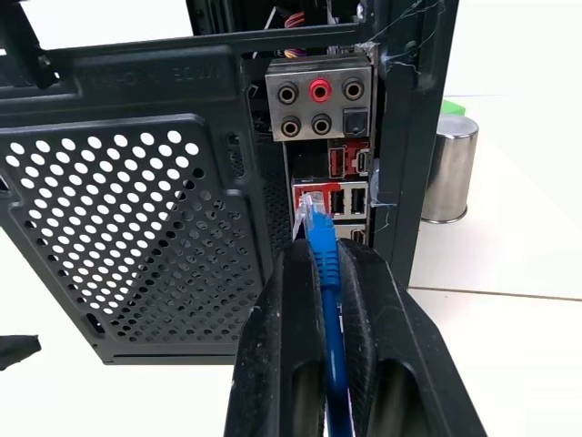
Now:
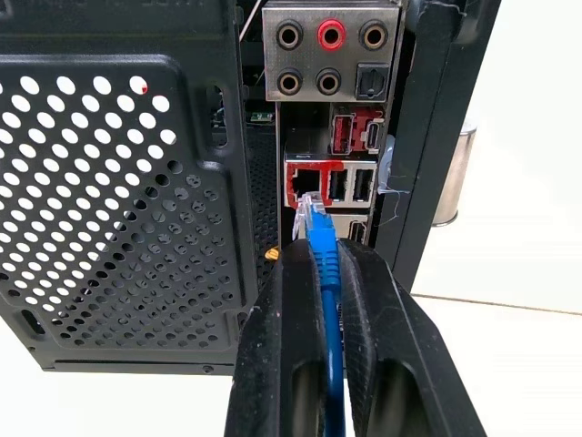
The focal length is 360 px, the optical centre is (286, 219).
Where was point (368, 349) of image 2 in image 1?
on the gripper
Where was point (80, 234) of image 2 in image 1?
[132, 250]
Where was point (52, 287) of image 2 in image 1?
[110, 294]
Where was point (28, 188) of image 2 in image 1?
[92, 217]
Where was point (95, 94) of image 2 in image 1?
[142, 145]
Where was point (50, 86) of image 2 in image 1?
[109, 141]
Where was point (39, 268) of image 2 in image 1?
[100, 279]
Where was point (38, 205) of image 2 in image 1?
[100, 229]
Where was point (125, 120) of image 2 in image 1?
[165, 163]
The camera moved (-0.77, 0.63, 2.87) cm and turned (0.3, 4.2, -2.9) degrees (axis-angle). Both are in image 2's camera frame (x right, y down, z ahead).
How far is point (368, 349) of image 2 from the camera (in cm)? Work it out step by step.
In image 1: it moves with the camera, so can't triangulate
Depth ≈ 6.1 cm
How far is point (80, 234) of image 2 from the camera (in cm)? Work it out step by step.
In image 1: (132, 250)
Lens distortion: small
Without the rotation = (132, 250) rotated by (-0.3, -4.2, 2.9) degrees = (98, 244)
Parallax in x = 98 − 80 = 18 px
Pixels from centre = 98 − 286 = -188 px
Depth = (focal length × move right − pixels from centre × move ahead) / parallax = (360 × (-0.77) − (-188) × 2.87) / 18 = (-277.2 − (-539.56)) / 18 = 262.36 / 18 = 14.6 cm
